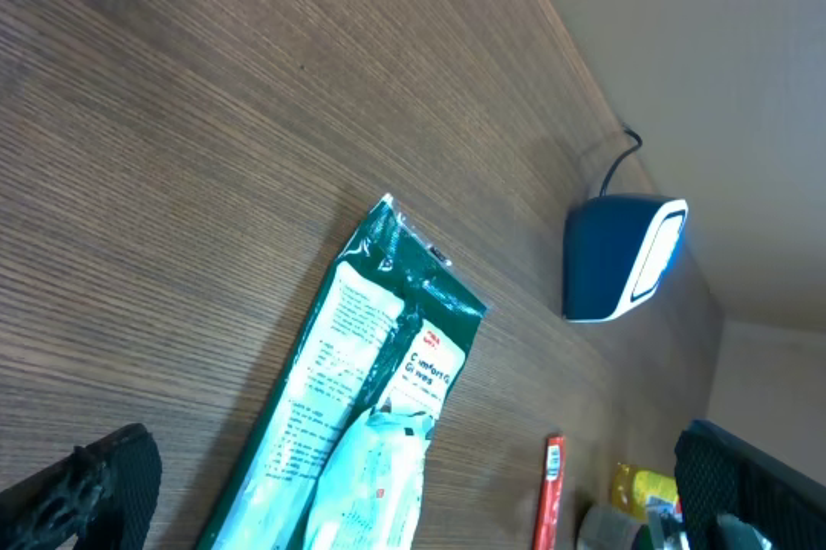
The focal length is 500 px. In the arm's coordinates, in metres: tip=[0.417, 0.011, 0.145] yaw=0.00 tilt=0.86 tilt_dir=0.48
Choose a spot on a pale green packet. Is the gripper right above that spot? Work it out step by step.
Pale green packet: pixel (393, 320)
Spot straight below the gripper: (142, 328)
Offset right in the picture ≈ 0.133 m
Offset up in the picture ≈ -0.012 m
Picture right, in the arm's axes = (cos(yaw), sin(yaw)) = (cos(0.00), sin(0.00)) = (1.000, 0.000)
Picture up, in the arm's axes = (-sin(yaw), cos(yaw)) = (0.000, 1.000)
Move = offset right × picture right + offset up × picture up = 0.133 × (1.000, 0.000) + (-0.012) × (0.000, 1.000) = (0.133, -0.012) m
New position = tip + move = (0.417, 0.011) + (0.133, -0.012) = (0.550, -0.001) m
Distance to move = √(0.133² + (-0.012)²) = 0.134 m
Lined up (within 0.02 m)? 0.134 ≥ 0.02, so no
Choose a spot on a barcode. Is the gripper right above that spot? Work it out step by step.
Barcode: pixel (554, 459)
Spot straight below the gripper: (142, 328)
Offset right in the picture ≈ 0.371 m
Offset up in the picture ≈ -0.187 m
Picture right, in the arm's axes = (cos(yaw), sin(yaw)) = (cos(0.00), sin(0.00)) = (1.000, 0.000)
Picture up, in the arm's axes = (-sin(yaw), cos(yaw)) = (0.000, 1.000)
Move = offset right × picture right + offset up × picture up = 0.371 × (1.000, 0.000) + (-0.187) × (0.000, 1.000) = (0.371, -0.187) m
New position = tip + move = (0.417, 0.011) + (0.371, -0.187) = (0.788, -0.176) m
Distance to move = √(0.371² + (-0.187)²) = 0.415 m
Lined up (within 0.02 m)? 0.415 ≥ 0.02, so no
